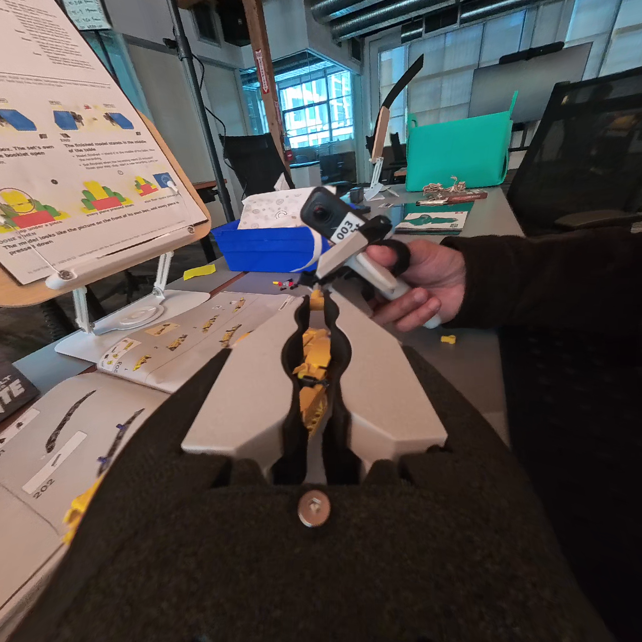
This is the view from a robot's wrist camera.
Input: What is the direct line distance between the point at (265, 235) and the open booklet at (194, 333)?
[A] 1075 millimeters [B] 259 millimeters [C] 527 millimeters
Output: [B] 259 millimeters
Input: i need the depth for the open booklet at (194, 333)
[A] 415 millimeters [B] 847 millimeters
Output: [A] 415 millimeters
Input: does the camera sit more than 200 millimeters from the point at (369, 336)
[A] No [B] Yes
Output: [A] No
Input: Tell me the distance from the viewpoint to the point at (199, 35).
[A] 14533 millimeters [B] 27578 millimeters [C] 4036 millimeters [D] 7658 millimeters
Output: [C] 4036 millimeters
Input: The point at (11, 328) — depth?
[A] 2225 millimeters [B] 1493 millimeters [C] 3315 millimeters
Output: [A] 2225 millimeters
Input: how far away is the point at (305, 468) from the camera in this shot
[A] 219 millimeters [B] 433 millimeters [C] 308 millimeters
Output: [A] 219 millimeters
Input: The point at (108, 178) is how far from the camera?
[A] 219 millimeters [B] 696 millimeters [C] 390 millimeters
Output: [C] 390 millimeters
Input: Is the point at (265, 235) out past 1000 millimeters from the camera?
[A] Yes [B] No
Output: [B] No
